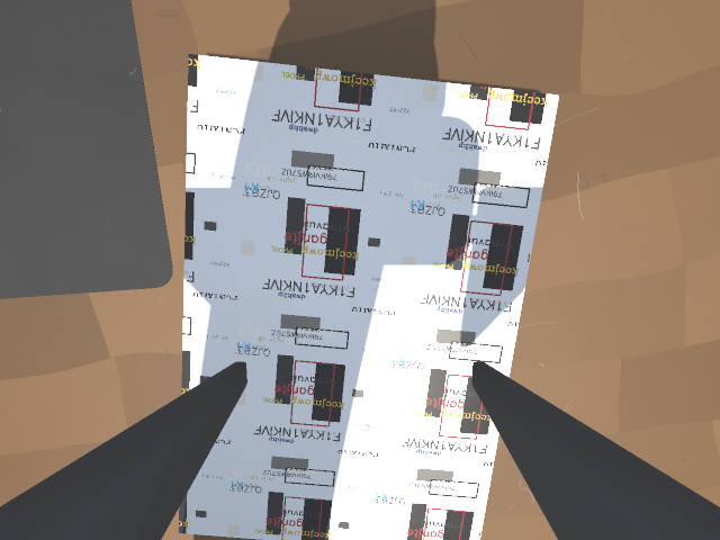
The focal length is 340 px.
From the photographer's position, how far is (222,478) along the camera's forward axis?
0.171 meters

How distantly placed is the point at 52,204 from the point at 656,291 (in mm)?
308

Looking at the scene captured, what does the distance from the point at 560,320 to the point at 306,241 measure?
0.452 feet

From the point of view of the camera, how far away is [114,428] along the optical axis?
0.613ft

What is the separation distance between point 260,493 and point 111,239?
14.8 centimetres

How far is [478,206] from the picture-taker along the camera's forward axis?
0.151 m

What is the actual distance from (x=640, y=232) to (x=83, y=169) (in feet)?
0.909

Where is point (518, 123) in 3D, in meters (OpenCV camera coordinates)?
(0.067, -0.063, 0.146)

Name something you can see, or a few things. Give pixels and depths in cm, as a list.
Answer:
- book (353, 293): 15.7 cm

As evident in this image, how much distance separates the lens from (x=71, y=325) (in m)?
0.178

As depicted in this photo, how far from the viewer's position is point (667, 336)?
0.182 m

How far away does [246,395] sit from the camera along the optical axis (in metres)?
0.164

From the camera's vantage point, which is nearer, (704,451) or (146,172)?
(146,172)

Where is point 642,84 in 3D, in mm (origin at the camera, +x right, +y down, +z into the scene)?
(134, -88, 162)

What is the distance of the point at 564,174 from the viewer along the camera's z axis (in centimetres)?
16.8

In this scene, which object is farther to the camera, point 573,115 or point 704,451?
point 704,451

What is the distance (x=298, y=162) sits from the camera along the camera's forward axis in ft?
0.484

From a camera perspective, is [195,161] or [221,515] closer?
[195,161]
